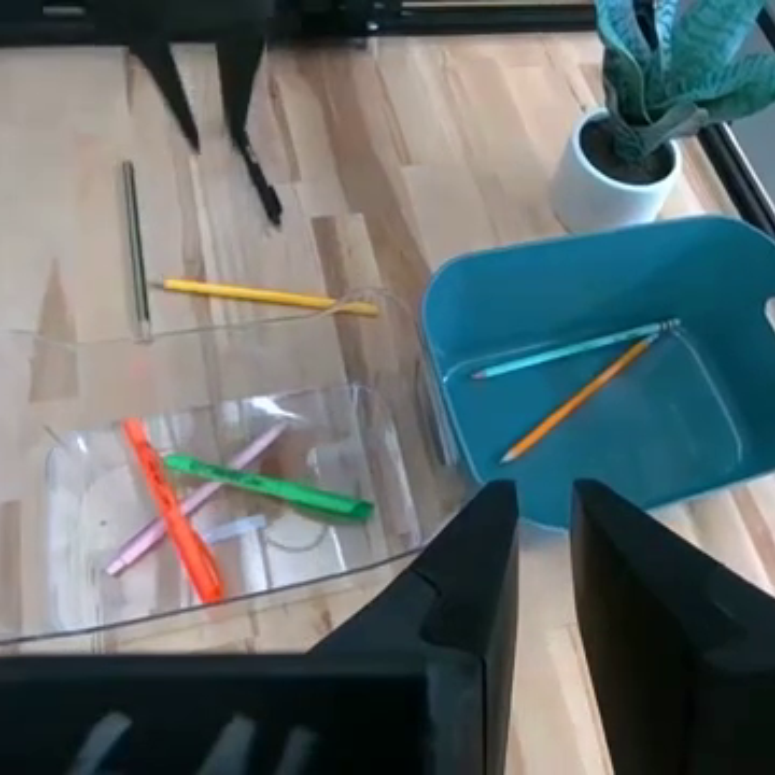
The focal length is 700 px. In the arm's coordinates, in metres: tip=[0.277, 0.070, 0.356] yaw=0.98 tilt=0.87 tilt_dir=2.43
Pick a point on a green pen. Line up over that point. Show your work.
Green pen: pixel (347, 506)
Spot straight below the gripper: (417, 703)
Error right in the picture ≈ -0.054 m
Error up in the picture ≈ 0.122 m
Picture right, in the arm's axes = (cos(yaw), sin(yaw)) = (cos(0.98), sin(0.98)) = (0.557, 0.830)
Picture up, in the arm's axes = (-sin(yaw), cos(yaw)) = (-0.830, 0.557)
Move = error right × picture right + error up × picture up = -0.054 × (0.557, 0.830) + 0.122 × (-0.830, 0.557) = (-0.131, 0.023) m
Target = tip + move = (0.277, 0.070) + (-0.131, 0.023) = (0.146, 0.093) m
Distance to move = √((-0.131)² + 0.023²) = 0.133 m
Lined up to begin with (within 0.02 m)? 0.133 ≥ 0.02, so no
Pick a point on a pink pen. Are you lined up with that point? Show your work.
Pink pen: pixel (145, 539)
Spot straight below the gripper: (417, 703)
Error right in the picture ≈ -0.179 m
Error up in the picture ≈ 0.092 m
Picture right, in the arm's axes = (cos(yaw), sin(yaw)) = (cos(0.98), sin(0.98)) = (0.557, 0.830)
Picture up, in the arm's axes = (-sin(yaw), cos(yaw)) = (-0.830, 0.557)
Move = error right × picture right + error up × picture up = -0.179 × (0.557, 0.830) + 0.092 × (-0.830, 0.557) = (-0.176, -0.097) m
Target = tip + move = (0.277, 0.070) + (-0.176, -0.097) = (0.101, -0.027) m
Distance to move = √((-0.176)² + (-0.097)²) = 0.201 m
Lined up (within 0.02 m)? 0.201 ≥ 0.02, so no
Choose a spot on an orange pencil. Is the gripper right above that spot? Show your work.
Orange pencil: pixel (199, 562)
Spot straight below the gripper: (417, 703)
Error right in the picture ≈ -0.144 m
Error up in the picture ≈ 0.079 m
Picture right, in the arm's axes = (cos(yaw), sin(yaw)) = (cos(0.98), sin(0.98)) = (0.557, 0.830)
Picture up, in the arm's axes = (-sin(yaw), cos(yaw)) = (-0.830, 0.557)
Move = error right × picture right + error up × picture up = -0.144 × (0.557, 0.830) + 0.079 × (-0.830, 0.557) = (-0.146, -0.076) m
Target = tip + move = (0.277, 0.070) + (-0.146, -0.076) = (0.131, -0.006) m
Distance to move = √((-0.146)² + (-0.076)²) = 0.165 m
Lined up (within 0.02 m)? 0.165 ≥ 0.02, so no
